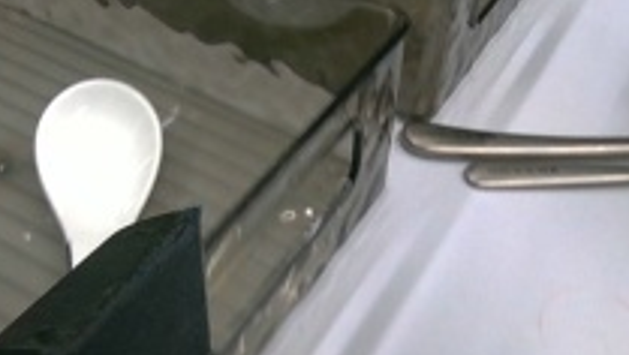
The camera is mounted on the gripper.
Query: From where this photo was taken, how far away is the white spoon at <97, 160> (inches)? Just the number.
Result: 9.8
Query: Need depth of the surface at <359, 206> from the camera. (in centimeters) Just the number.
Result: 23.8
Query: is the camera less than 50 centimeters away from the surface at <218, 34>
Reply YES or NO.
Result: YES
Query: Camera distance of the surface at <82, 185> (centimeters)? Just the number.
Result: 24.2
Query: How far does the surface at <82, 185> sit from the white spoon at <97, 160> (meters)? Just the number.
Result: 0.012
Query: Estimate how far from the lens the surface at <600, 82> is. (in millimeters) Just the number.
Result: 306
